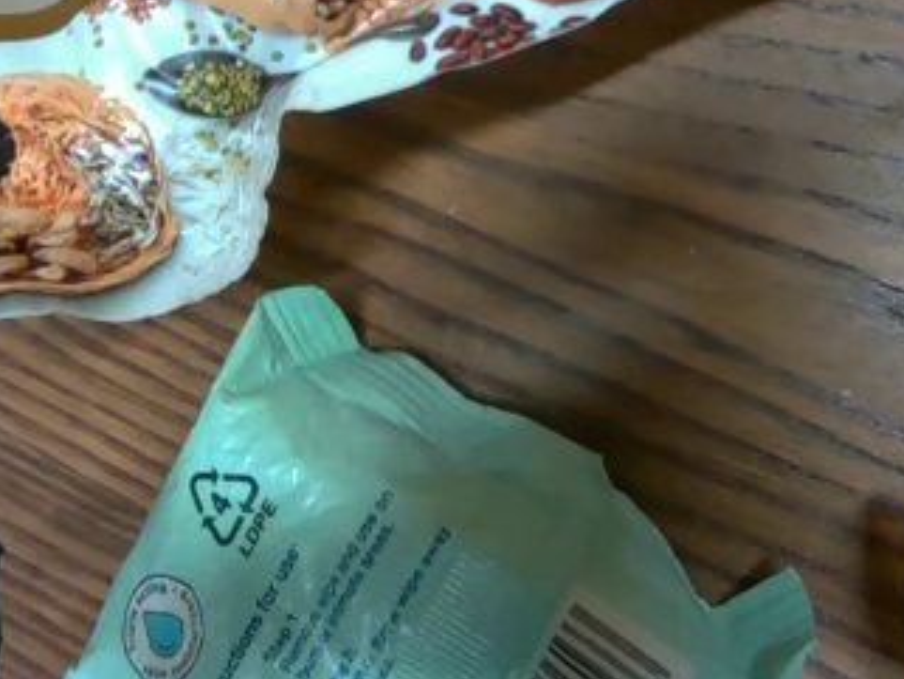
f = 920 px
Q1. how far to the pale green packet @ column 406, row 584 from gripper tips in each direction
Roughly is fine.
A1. 8 mm to the left, 8 mm down, 6 mm forward.

